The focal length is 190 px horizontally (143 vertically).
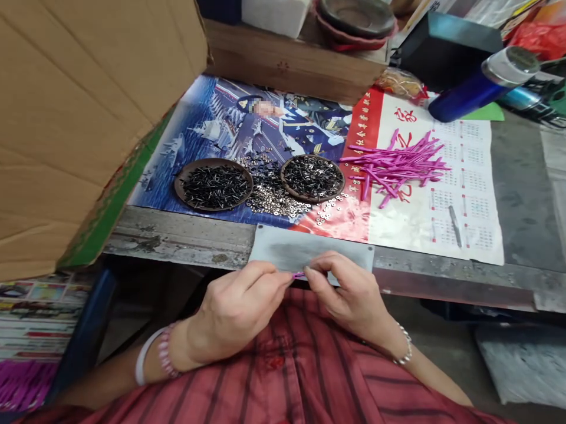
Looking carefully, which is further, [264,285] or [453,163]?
[453,163]

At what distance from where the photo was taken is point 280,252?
0.286m

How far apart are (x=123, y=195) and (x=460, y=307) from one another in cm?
137.7

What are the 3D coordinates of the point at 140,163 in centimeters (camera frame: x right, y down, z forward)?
(-21.2, -9.5, 26.6)

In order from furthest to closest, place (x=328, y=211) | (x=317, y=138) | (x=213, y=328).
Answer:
(x=317, y=138)
(x=328, y=211)
(x=213, y=328)

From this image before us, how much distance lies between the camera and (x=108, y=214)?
233mm

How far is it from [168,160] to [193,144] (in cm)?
5.6

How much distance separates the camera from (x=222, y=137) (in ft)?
1.071

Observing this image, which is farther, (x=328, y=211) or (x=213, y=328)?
(x=328, y=211)

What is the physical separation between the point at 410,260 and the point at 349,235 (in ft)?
0.417

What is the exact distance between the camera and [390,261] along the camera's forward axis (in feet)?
1.081

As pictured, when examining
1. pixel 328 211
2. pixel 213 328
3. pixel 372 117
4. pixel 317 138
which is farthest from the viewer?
pixel 372 117

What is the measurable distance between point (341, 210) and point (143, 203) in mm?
321

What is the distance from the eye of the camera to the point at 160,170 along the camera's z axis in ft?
0.951

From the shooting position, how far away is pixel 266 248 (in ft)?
0.931

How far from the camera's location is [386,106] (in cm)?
42.2

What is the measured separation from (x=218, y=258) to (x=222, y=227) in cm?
6.2

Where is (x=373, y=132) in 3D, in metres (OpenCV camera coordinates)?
(0.186, -0.219, 0.398)

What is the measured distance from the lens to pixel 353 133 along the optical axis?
15.28 inches

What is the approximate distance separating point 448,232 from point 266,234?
0.348 meters

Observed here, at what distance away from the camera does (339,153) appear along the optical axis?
366 mm

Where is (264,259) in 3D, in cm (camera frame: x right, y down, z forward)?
(-2.9, 9.5, 28.0)

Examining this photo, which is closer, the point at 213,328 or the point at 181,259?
the point at 213,328
